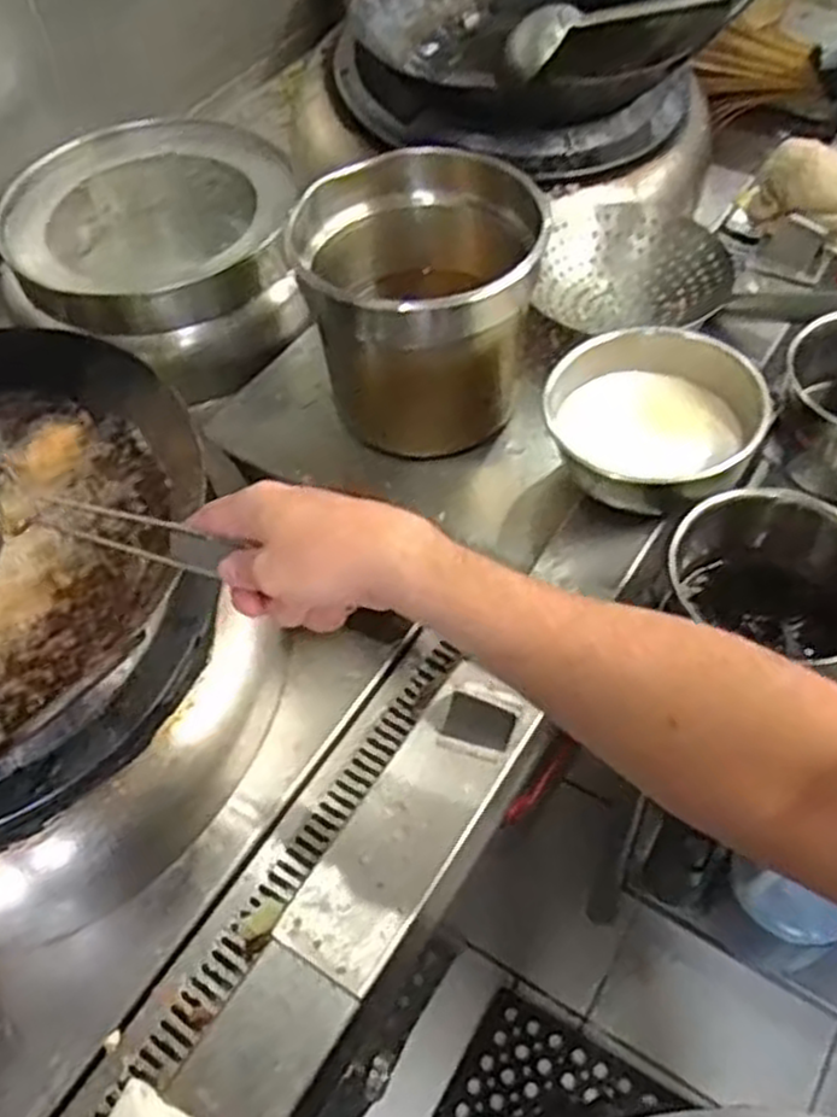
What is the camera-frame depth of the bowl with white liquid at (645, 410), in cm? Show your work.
Opposite edges: (542, 413), (775, 413)
Physical size across the line of sight: about 21.0 cm
Size in pixels = 775 - 542 = 233 px
Focal length: about 910 px
Depth = focal length * physical size / size in pixels = 910 * 21.0 / 233 = 82.0 cm
